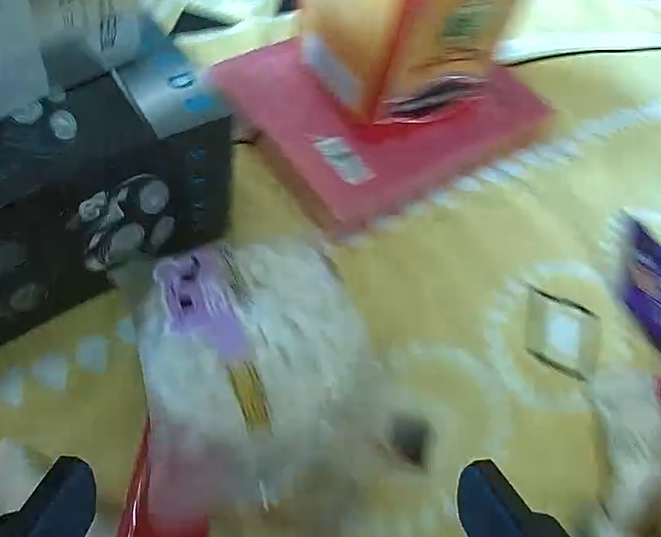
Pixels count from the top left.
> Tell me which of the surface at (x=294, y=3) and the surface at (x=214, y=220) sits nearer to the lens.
the surface at (x=214, y=220)
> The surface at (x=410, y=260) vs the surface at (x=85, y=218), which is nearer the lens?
the surface at (x=85, y=218)
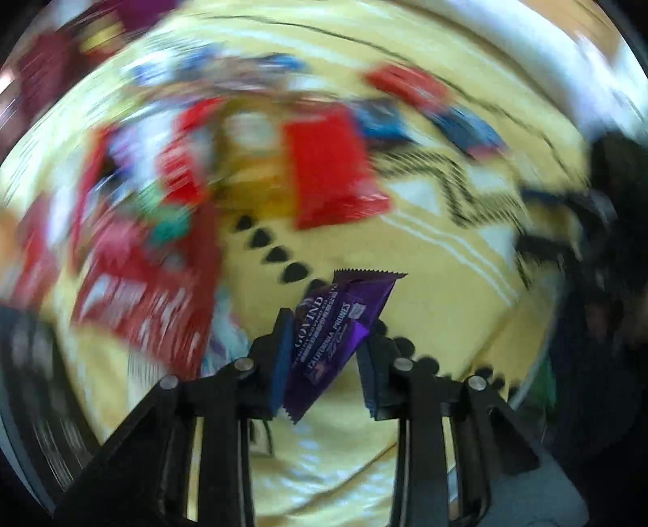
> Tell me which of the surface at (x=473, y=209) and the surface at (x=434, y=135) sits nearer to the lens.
the surface at (x=473, y=209)
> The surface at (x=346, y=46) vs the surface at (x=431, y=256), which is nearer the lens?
the surface at (x=431, y=256)
